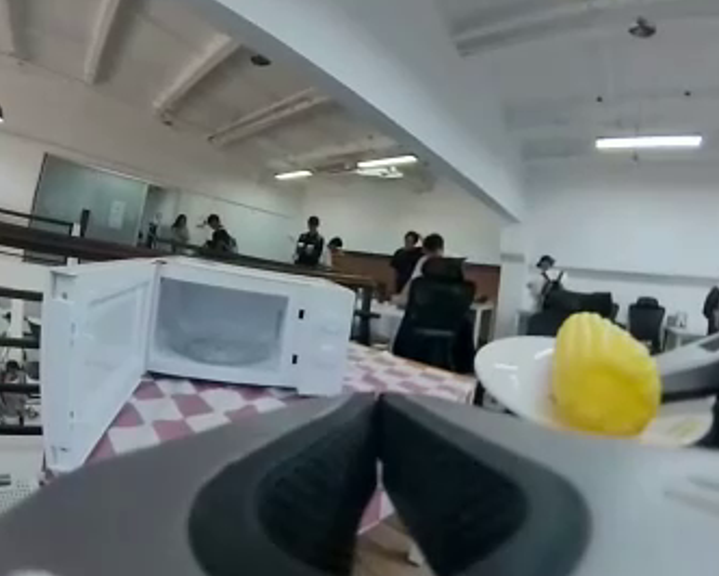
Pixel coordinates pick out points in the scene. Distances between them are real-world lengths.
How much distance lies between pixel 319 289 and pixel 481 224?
15.846 feet

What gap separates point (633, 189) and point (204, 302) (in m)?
5.533

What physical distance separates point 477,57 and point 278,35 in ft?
8.321

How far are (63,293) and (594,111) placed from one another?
5.031 m

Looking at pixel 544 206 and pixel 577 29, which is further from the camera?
pixel 544 206

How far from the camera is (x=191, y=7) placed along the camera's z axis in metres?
1.091

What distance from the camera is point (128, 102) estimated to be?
13.937ft

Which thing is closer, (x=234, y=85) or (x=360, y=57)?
(x=360, y=57)

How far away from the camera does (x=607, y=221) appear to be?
4054mm

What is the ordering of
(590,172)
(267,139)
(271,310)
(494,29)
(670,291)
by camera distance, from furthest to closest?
(267,139) > (590,172) > (670,291) > (494,29) > (271,310)

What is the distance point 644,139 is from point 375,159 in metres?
3.777

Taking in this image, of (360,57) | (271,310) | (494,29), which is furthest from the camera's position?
(494,29)

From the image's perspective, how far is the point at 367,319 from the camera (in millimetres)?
2130

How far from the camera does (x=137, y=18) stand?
259.9 centimetres

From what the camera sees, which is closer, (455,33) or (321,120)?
(455,33)

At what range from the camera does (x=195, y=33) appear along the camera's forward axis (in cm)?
291.5

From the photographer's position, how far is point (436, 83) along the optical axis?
2.493 m

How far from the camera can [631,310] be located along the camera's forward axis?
3.747 meters

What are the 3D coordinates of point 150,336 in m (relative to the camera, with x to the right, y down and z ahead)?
(-0.435, 0.113, 0.631)

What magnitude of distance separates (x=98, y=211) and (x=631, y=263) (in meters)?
8.253

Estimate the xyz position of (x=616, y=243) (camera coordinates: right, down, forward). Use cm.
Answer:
(372.2, -52.8, 400.0)

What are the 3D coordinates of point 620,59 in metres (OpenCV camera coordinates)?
(2.731, -2.258, 2.311)

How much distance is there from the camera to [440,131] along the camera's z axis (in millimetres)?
2638
